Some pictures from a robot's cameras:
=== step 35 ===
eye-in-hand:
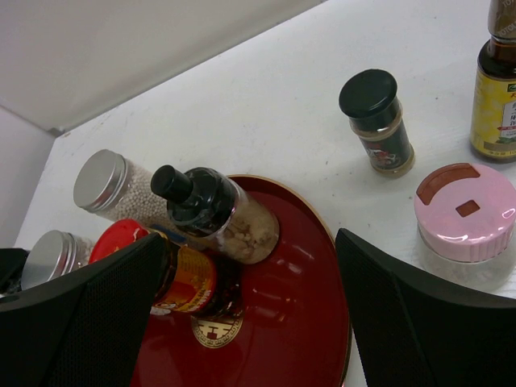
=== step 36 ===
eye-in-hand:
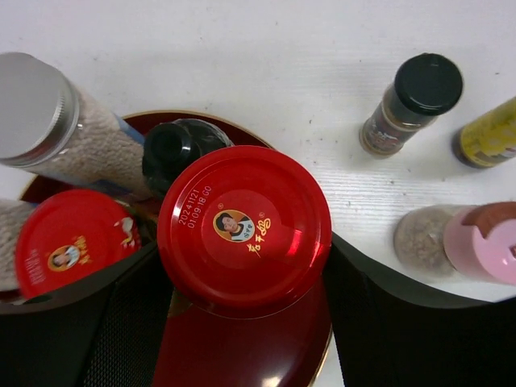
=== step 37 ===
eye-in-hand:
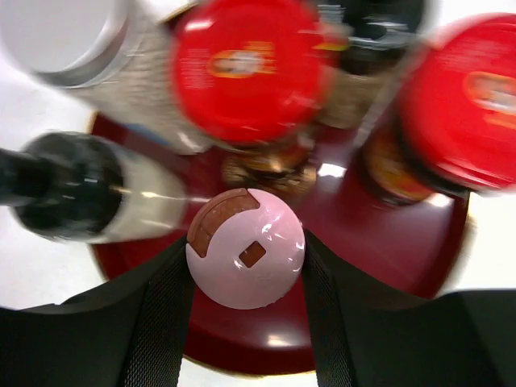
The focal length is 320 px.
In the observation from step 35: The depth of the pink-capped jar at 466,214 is 0.159 m.
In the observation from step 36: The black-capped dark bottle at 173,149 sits 0.156 m from the camera.
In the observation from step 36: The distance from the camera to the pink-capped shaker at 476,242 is 0.175 m.
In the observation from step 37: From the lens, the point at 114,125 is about 0.272 m away.
